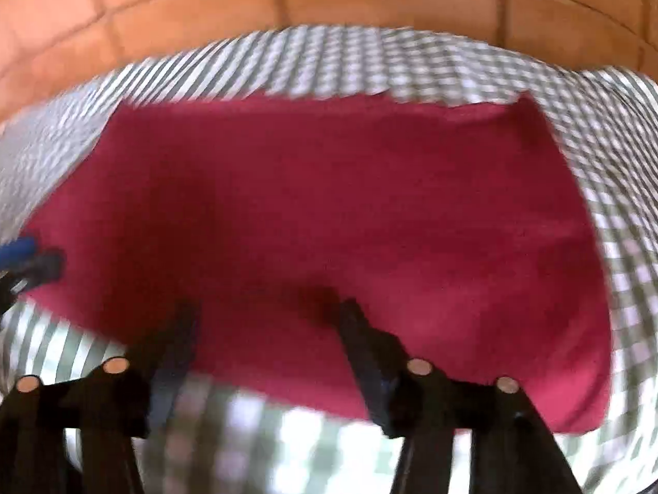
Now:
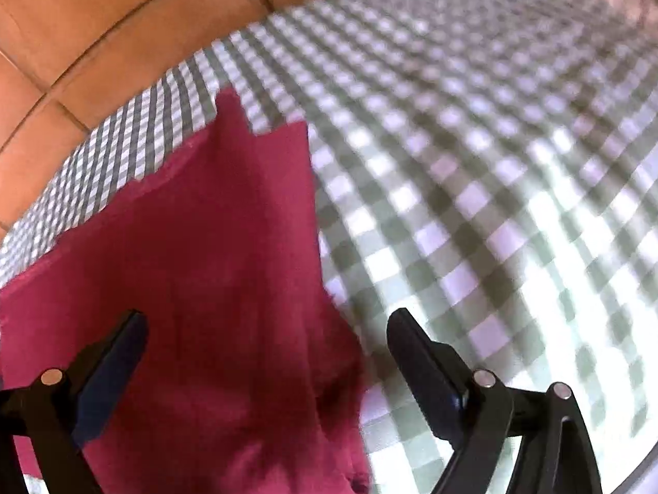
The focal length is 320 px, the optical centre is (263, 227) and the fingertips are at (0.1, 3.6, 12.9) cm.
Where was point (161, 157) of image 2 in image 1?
[403, 92]
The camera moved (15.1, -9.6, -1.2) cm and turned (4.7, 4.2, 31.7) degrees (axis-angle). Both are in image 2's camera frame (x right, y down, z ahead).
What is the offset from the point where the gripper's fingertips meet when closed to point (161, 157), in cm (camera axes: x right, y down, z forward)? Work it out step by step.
Match in image 1: (403, 92)
Lens distortion: too large to triangulate
Estimated depth ≈ 33.5 cm
Right of the camera ≈ -11.3 cm
Down from the camera ≈ -7.7 cm
Offset = (right, down, depth) − fingertips = (-11.3, -7.7, 33.5) − (0.1, 3.6, 12.9) = (-11.4, -11.3, 20.6) cm
Between the fingers? no
